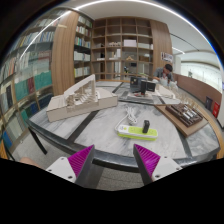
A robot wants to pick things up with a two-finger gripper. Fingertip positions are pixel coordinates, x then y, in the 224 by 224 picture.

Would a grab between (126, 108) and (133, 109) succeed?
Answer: No

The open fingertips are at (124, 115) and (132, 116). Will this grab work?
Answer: Yes

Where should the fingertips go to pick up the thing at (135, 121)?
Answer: [[125, 114], [134, 115]]

